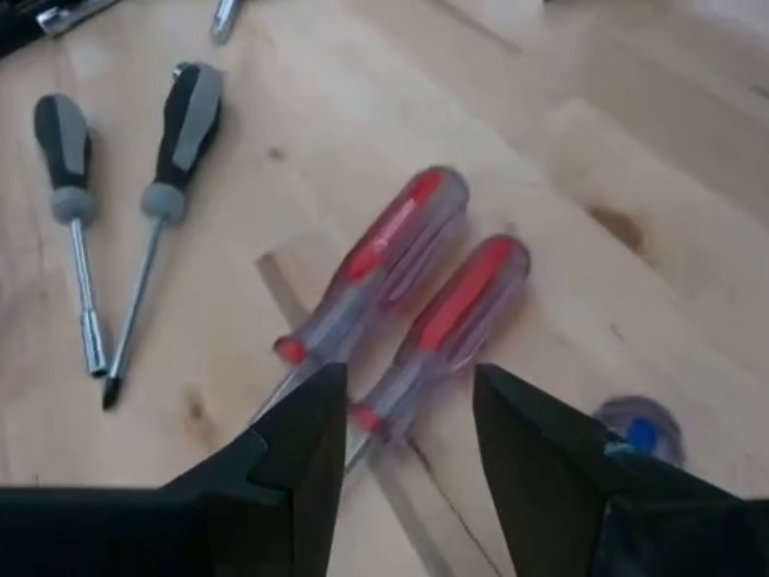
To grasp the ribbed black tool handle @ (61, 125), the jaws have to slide left.
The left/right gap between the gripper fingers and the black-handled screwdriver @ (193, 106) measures 10 centimeters to the left.
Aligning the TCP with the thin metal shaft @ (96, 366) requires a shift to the left.
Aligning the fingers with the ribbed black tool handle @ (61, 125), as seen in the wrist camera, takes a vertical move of 4 centimeters up.
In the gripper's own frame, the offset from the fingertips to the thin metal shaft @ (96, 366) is 13 centimeters to the left, 6 centimeters down and 11 centimeters forward.
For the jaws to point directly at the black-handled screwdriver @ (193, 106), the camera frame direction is up.
